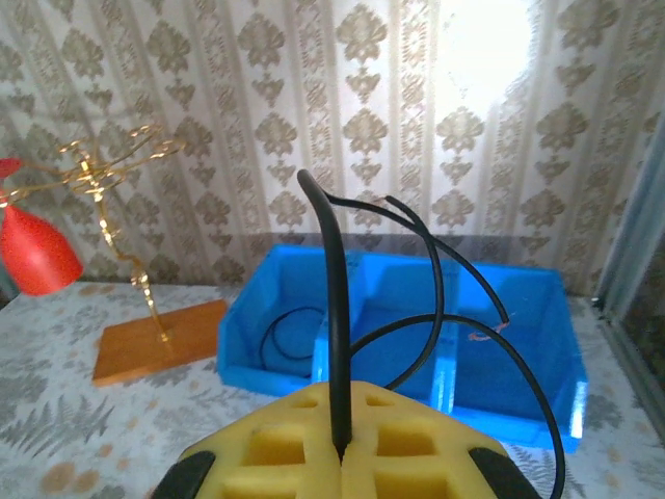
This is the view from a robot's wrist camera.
What is the depth separation between point (308, 453) and point (639, 458), the farther of the two? I need it in metres. Reply in plain English.
Answer: In this image, point (639, 458) is behind point (308, 453) by roughly 0.415 m.
Please estimate how far point (639, 458) lies from the wallpaper at (488, 47). I need it in metres. Reply in plain English.
Answer: The direct distance between point (639, 458) and the wallpaper at (488, 47) works out to 0.544 m.
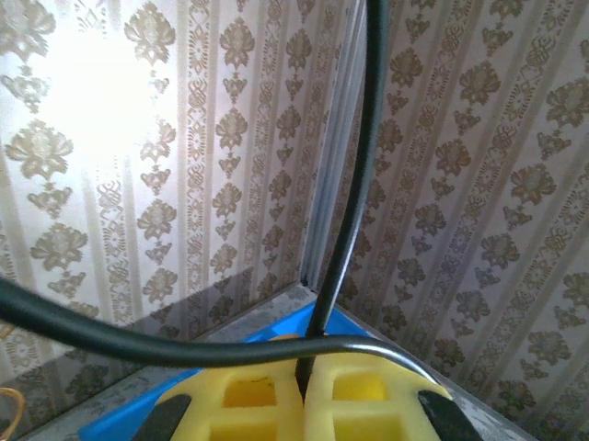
What is the depth separation between point (130, 109) and point (503, 261), the farther of the two? I need it in metres. Reply in plain English.
Answer: In this image, point (503, 261) is behind point (130, 109) by roughly 0.190 m.
Please estimate how far point (130, 109) lies from point (81, 371). I need it in metres. Reply in plain English.
Answer: The direct distance between point (130, 109) and point (81, 371) works out to 0.435 m.
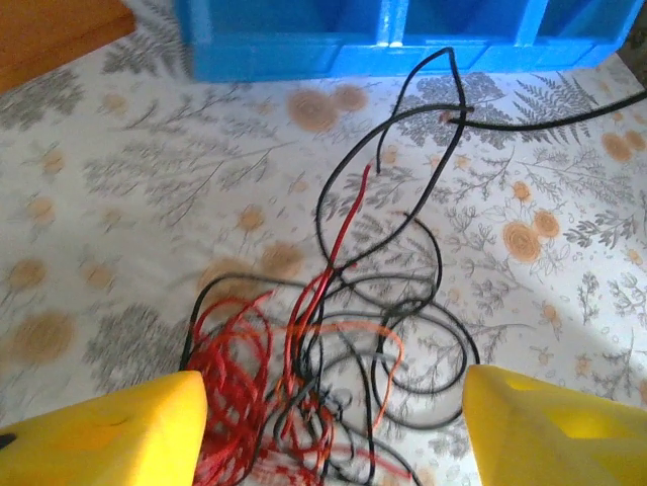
Please estimate how far point (549, 180) lies from point (337, 464). I need it in metres. Reply in plain English.
Answer: The direct distance between point (549, 180) and point (337, 464) works out to 0.335 m.
